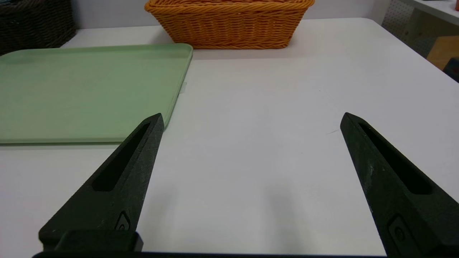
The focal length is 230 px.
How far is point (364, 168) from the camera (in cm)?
9.4
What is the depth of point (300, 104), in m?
0.306
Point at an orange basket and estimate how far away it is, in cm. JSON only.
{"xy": [239, 24], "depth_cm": 40.1}
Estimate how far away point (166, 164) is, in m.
0.240
